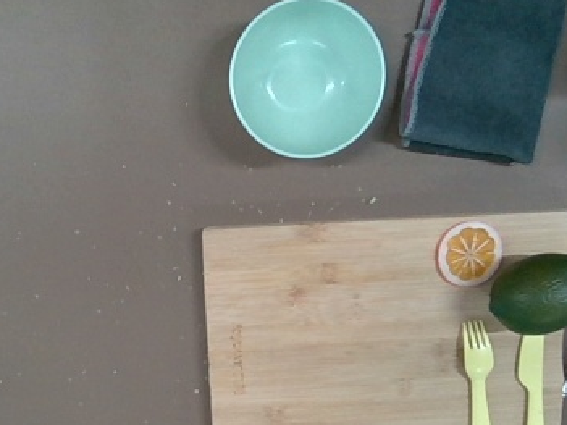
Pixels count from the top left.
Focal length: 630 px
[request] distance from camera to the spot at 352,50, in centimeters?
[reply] The camera is 51.2 centimeters from the spot at 352,50.
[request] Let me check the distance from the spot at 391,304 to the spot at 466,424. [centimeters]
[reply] approx 14.0 centimeters
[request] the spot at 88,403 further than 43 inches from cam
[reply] no
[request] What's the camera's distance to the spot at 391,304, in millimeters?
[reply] Roughly 565 millimeters from the viewpoint.
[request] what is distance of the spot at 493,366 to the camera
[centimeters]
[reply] That's 58.3 centimeters.
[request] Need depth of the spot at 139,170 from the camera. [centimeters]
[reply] 53.9 centimeters.
